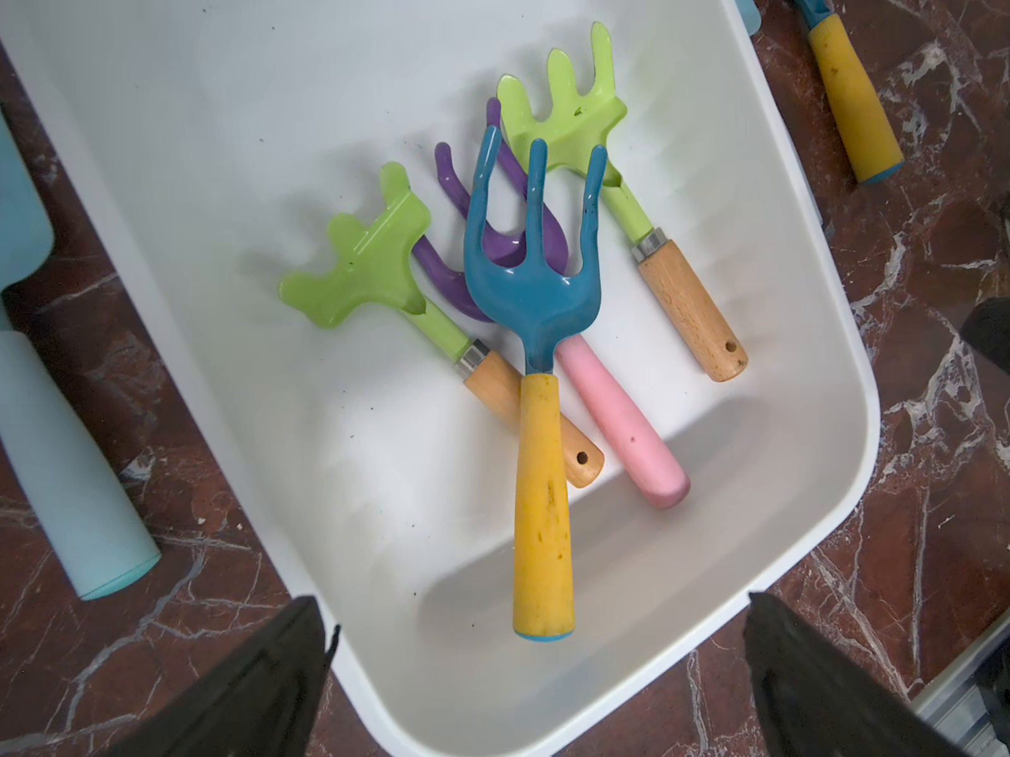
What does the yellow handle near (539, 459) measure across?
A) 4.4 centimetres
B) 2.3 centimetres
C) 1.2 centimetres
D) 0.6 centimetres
B) 2.3 centimetres
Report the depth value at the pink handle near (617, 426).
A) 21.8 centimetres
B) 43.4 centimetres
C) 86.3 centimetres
A) 21.8 centimetres
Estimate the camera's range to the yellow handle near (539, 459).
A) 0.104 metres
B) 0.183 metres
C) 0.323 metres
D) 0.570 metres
B) 0.183 metres
